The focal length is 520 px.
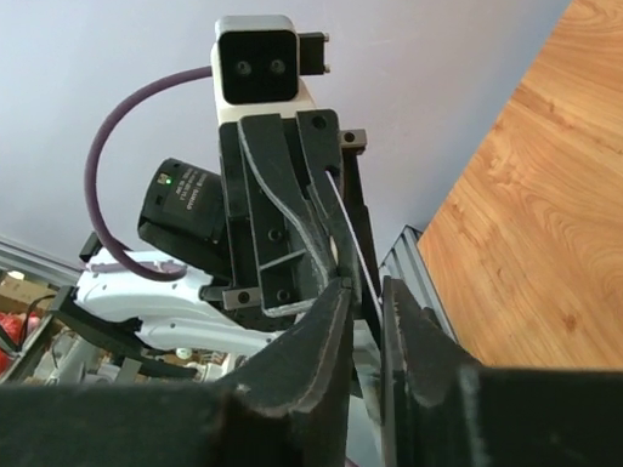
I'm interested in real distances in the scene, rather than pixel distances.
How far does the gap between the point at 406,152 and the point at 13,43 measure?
53.0 centimetres

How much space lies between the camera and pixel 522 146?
0.590m

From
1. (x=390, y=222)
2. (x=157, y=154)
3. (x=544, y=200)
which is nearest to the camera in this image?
(x=544, y=200)

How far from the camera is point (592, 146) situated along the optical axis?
0.471m

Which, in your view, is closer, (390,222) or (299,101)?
(299,101)

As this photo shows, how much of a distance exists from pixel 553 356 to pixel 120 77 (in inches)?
24.30

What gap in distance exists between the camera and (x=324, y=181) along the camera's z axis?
241 millimetres

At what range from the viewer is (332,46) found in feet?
2.257

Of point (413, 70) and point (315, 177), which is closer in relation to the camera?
point (315, 177)

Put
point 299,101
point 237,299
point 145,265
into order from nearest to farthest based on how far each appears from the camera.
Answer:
point 237,299, point 299,101, point 145,265

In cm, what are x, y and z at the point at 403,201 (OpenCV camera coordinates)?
(14.4, -4.9, 79.5)

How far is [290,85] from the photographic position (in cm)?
28.8

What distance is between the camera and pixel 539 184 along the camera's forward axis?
1.729 feet

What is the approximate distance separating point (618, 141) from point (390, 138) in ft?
1.156

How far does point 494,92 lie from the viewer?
710 millimetres

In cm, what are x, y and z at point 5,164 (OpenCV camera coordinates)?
(-42.2, -9.7, 76.6)

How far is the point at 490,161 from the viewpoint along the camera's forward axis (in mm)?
651

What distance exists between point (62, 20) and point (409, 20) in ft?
1.436

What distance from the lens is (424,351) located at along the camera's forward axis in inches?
3.38

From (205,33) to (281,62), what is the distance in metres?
0.450

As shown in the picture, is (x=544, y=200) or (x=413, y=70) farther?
(x=413, y=70)

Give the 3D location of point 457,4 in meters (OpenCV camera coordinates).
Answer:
(0.191, -0.300, 0.660)

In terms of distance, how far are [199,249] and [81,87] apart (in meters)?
0.483
